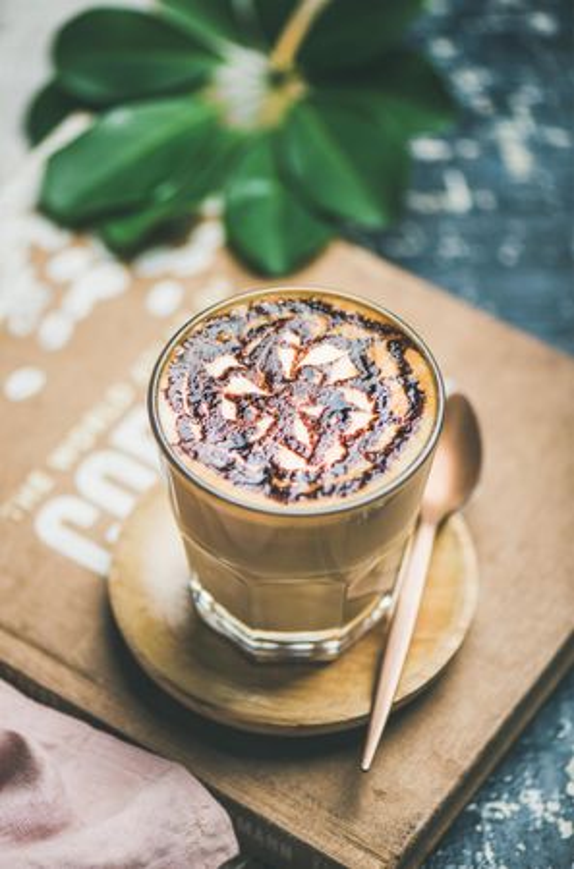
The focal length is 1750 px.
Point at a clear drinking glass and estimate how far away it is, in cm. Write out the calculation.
Pixel: (292, 543)
Edge pixels: (288, 659), (308, 288)
Apparent size = sqrt((308 - 288)^2 + (659 - 288)^2) = 372 px
Physical size: about 10.9 cm
Distance = focal length * physical size / apparent size = 1750 * 10.9 / 372 = 51.3 cm
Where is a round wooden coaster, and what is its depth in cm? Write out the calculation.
Pixel: (254, 682)
Edge pixels: (118, 620), (455, 651)
Apparent size = sqrt((455 - 118)^2 + (651 - 620)^2) = 338 px
Physical size: about 10.3 cm
Distance = focal length * physical size / apparent size = 1750 * 10.3 / 338 = 53.3 cm
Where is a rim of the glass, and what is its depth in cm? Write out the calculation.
Pixel: (314, 504)
Edge pixels: (147, 392), (441, 420)
Apparent size = sqrt((441 - 147)^2 + (420 - 392)^2) = 295 px
Physical size: about 8.1 cm
Distance = focal length * physical size / apparent size = 1750 * 8.1 / 295 = 48.1 cm
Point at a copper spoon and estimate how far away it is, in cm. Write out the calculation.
Pixel: (416, 568)
Edge pixels: (362, 765), (466, 398)
Apparent size = sqrt((466 - 362)^2 + (765 - 398)^2) = 381 px
Physical size: about 12.5 cm
Distance = focal length * physical size / apparent size = 1750 * 12.5 / 381 = 57.4 cm
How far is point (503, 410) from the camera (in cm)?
61.4
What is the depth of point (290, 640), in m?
0.542
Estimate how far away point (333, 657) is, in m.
0.536
